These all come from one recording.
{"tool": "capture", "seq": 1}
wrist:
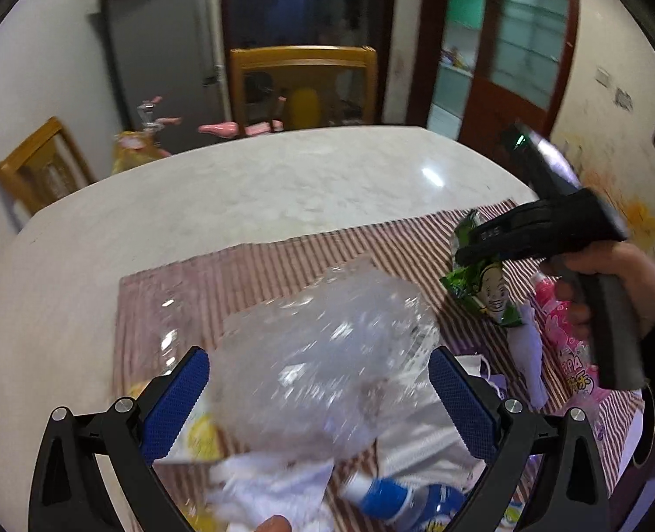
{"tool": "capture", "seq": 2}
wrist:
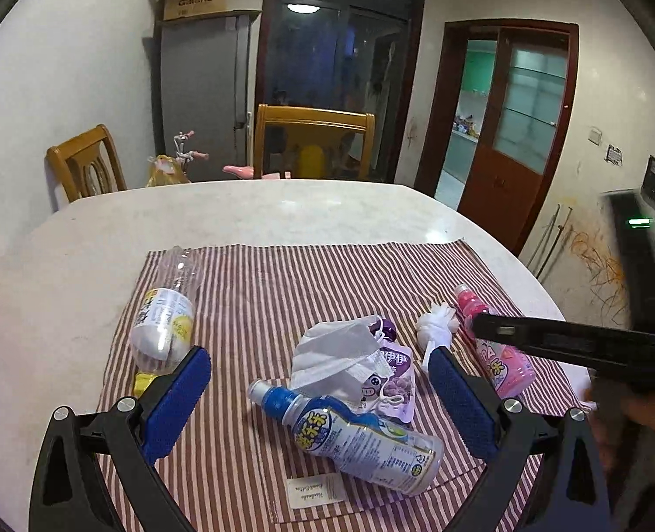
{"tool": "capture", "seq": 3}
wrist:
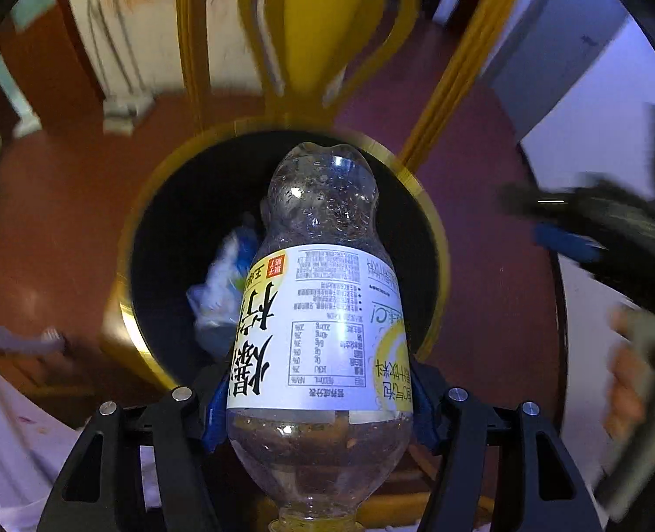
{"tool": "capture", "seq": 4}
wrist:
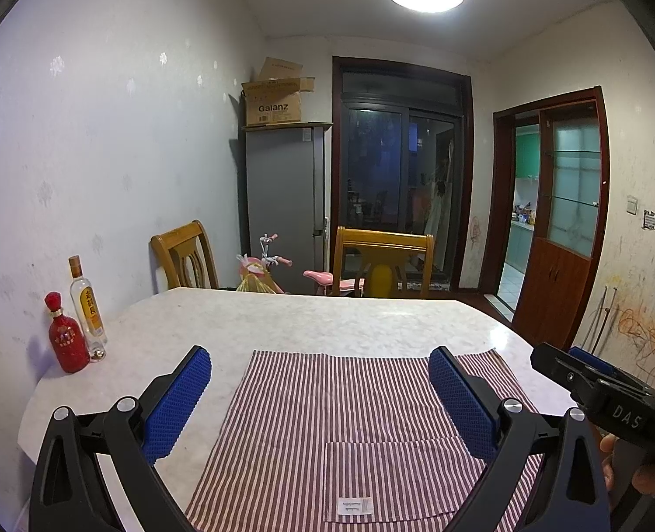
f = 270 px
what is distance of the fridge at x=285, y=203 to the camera Approx. 194.4 cm.
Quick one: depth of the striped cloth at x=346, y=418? Approx. 42.1 cm.
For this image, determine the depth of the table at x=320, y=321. Approx. 75.2 cm.
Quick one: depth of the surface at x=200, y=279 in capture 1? Approx. 27.9 cm.
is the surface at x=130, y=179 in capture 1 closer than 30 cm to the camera No.
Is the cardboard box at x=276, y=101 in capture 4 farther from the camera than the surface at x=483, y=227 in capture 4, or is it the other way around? The surface at x=483, y=227 in capture 4.
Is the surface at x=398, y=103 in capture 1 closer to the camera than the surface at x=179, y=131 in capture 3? No.
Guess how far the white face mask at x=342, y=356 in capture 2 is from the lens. Approx. 25.3 cm.
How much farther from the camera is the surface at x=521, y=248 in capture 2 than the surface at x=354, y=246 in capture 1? 126.3 cm.
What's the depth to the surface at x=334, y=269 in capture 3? Approx. 8.3 cm.
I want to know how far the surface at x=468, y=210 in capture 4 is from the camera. Approx. 263.1 cm.
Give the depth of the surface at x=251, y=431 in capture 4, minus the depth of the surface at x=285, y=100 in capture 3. 5.1 cm.
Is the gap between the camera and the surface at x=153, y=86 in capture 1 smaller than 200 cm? Yes.
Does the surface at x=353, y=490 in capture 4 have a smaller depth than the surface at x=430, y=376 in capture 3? No.
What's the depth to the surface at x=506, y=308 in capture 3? Approx. 96.1 cm.
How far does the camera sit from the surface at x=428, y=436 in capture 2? Approx. 17.6 cm.
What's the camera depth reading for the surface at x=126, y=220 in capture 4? Approx. 76.9 cm.
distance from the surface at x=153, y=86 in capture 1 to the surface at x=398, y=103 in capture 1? Approx. 233.4 cm.
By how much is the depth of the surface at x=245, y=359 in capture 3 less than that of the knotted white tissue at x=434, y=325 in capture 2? 23.5 cm.
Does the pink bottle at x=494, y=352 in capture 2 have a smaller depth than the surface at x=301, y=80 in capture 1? Yes.
